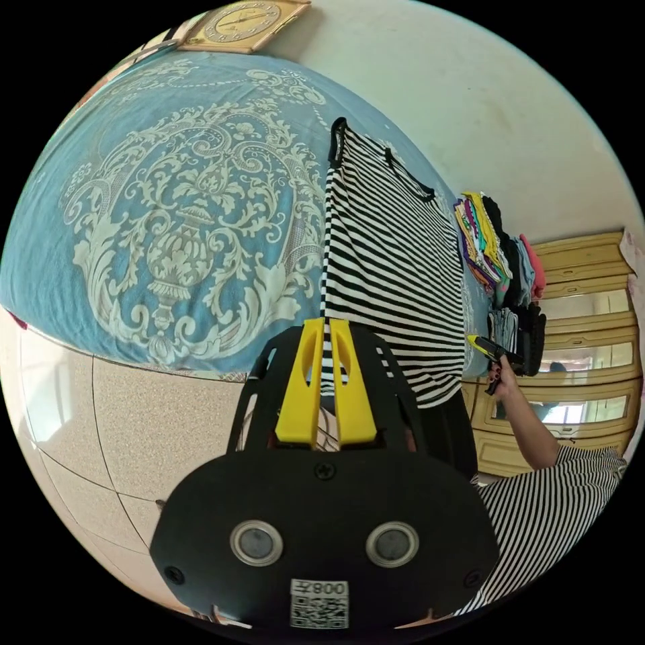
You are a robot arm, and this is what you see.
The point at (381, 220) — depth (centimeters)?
Approx. 36.3 cm.
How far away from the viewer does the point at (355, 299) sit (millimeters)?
Approx. 291 mm.
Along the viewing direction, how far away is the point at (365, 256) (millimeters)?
Approx. 319 mm.
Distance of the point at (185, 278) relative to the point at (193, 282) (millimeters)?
Approx. 11 mm.
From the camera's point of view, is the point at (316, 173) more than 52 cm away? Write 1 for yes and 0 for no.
0
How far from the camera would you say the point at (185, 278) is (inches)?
Approx. 6.5 in.
